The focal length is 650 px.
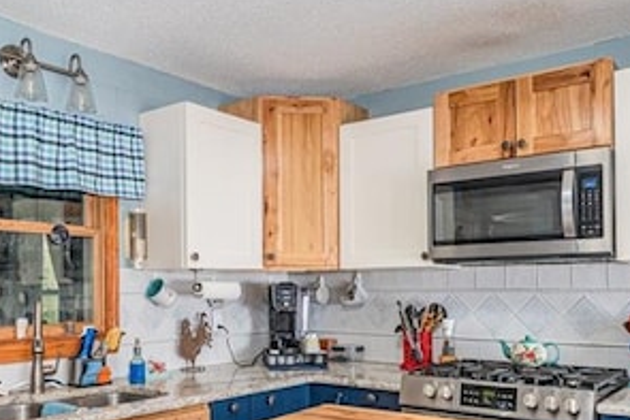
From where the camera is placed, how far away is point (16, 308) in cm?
269

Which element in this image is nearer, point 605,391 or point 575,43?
point 605,391

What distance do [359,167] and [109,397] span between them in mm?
1649

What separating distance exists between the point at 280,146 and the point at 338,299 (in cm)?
99

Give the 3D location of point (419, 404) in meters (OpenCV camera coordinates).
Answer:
(0.44, 0.84, 2.73)

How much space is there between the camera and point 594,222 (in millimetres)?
2640

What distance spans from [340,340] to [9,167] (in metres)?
2.03

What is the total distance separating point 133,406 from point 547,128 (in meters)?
2.02

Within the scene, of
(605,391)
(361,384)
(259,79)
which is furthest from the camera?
(259,79)

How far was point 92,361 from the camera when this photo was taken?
274 cm

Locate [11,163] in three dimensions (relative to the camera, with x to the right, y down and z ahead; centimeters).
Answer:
(-124, -18, 264)

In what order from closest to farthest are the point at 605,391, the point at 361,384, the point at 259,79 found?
the point at 605,391 → the point at 361,384 → the point at 259,79

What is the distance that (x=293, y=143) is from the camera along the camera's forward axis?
11.3 feet

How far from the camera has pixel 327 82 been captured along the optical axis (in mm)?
3636

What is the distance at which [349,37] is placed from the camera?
2996 millimetres

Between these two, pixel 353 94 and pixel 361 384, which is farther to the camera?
pixel 353 94

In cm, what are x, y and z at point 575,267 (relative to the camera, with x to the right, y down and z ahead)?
(121, 28, 309)

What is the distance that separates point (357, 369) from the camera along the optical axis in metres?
3.26

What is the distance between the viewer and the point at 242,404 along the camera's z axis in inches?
109

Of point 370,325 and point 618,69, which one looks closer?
point 618,69

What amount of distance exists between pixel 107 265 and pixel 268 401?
3.25 ft

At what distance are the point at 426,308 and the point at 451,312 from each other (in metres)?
0.14

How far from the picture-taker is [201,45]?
307 cm
